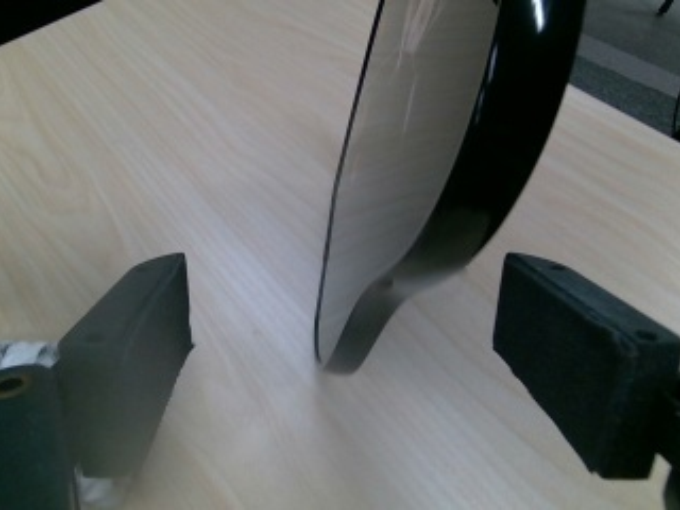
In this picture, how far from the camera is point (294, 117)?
35.0 centimetres
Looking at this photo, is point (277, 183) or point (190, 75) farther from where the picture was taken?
point (190, 75)
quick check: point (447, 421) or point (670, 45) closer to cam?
point (447, 421)
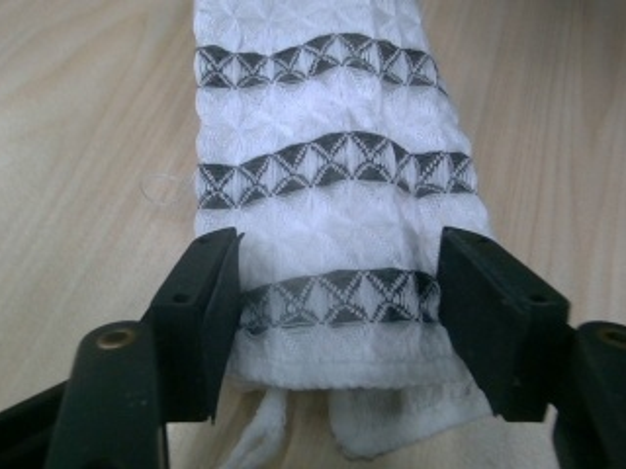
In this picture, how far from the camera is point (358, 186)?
9.3 centimetres
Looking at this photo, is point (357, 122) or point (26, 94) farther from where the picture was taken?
point (26, 94)
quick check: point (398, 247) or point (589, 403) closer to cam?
point (589, 403)
